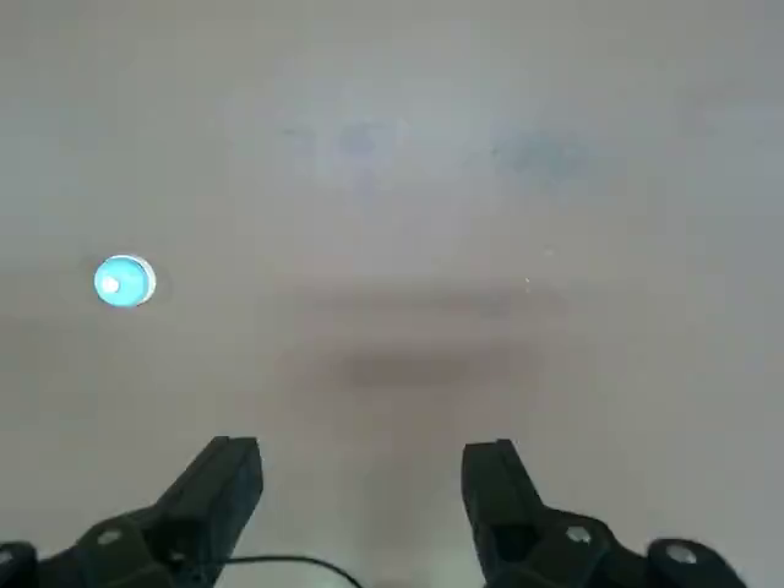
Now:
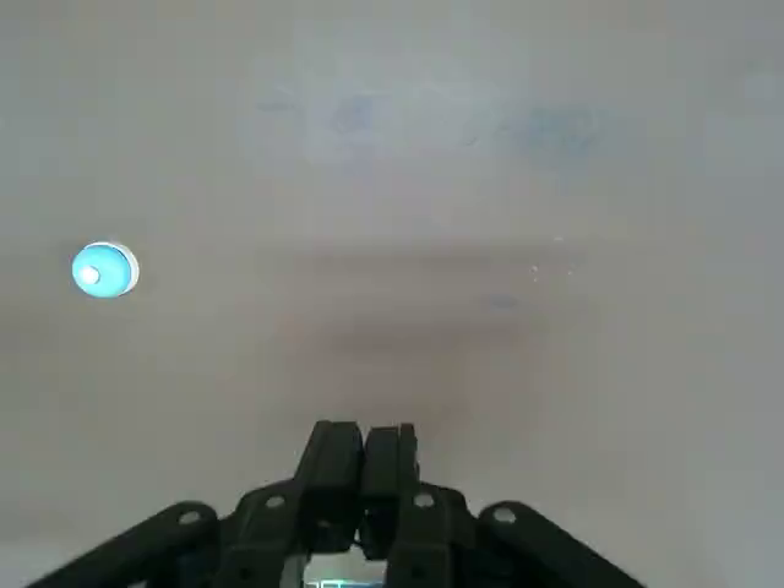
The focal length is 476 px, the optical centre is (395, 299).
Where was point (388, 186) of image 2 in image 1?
[389, 204]
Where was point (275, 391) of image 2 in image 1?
[280, 398]
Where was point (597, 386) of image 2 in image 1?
[588, 393]
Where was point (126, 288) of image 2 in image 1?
[144, 298]
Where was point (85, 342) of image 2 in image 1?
[102, 350]
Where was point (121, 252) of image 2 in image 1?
[140, 265]
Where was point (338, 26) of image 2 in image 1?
[344, 60]
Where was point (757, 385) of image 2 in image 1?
[742, 392]
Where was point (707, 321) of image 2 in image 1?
[691, 331]
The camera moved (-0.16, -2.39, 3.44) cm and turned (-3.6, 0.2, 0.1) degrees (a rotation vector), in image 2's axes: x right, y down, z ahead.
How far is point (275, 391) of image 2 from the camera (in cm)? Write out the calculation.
In image 1: (280, 398)
Lens distortion: small
Without the rotation = (280, 398) rotated by (3.6, -0.2, -0.1) degrees = (280, 367)
Disparity in y = 367 − 391 = -24 px
Pixels from centre = 367 − 299 = 68 px
Depth = (focal length × move down − pixels from centre × move ahead) / disparity = (476 × (-2.39) − 68 × 3.44) / (-24) = (-1137.64 − 233.92) / (-24) = -1371.56 / (-24) = 57.1 cm
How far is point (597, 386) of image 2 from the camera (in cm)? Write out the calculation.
In image 1: (588, 393)
Lens distortion: small
Without the rotation = (588, 393) rotated by (3.6, -0.2, -0.1) degrees = (584, 362)
Disparity in y = 362 − 386 = -24 px
Pixels from centre = 362 − 299 = 63 px
Depth = (focal length × move down − pixels from centre × move ahead) / disparity = (476 × (-2.39) − 63 × 3.44) / (-24) = (-1137.64 − 216.72) / (-24) = -1354.36 / (-24) = 56.4 cm
